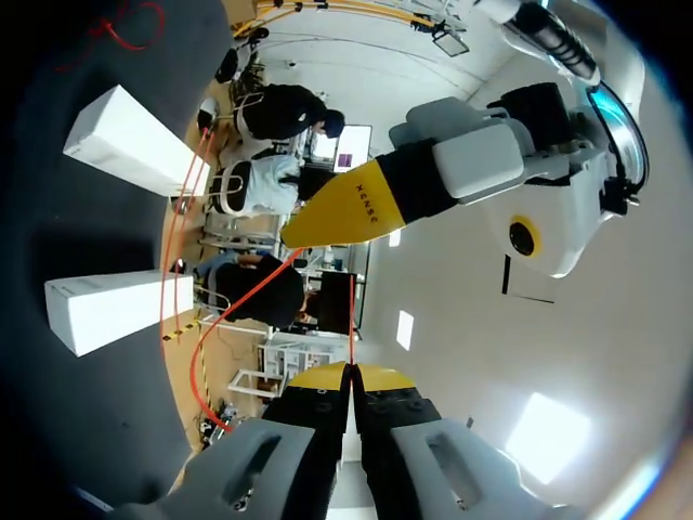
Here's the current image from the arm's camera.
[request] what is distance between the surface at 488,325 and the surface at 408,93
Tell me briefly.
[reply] Straight-line distance, the surface at 488,325 to the surface at 408,93: 114.0 in.
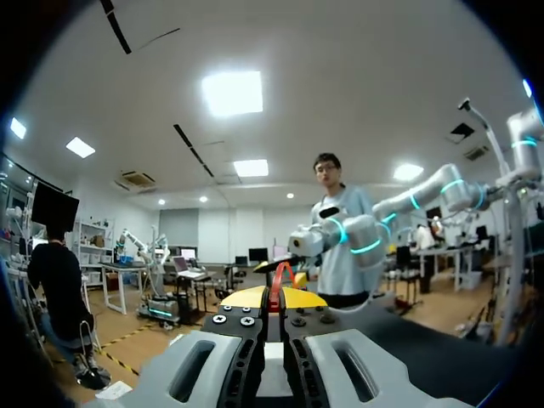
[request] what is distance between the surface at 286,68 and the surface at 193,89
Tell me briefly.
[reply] Straight-line distance, the surface at 286,68 to the surface at 193,89: 38.4 in.
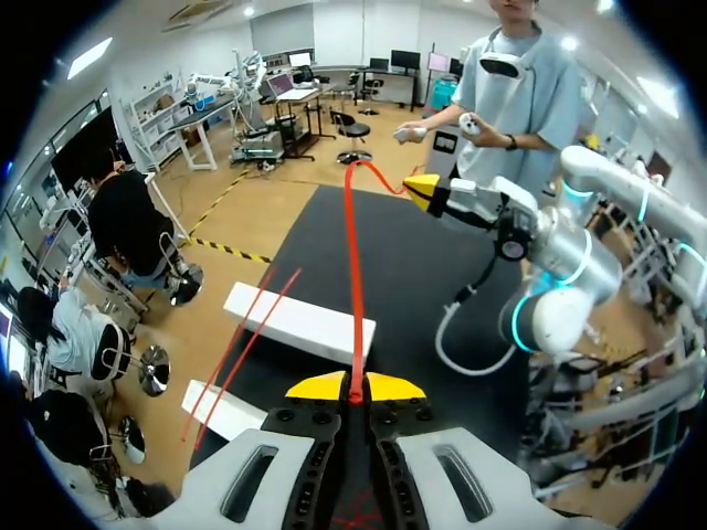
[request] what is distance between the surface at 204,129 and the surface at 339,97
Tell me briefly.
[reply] Straight-line distance, the surface at 204,129 to the surface at 339,97: 112.1 in.
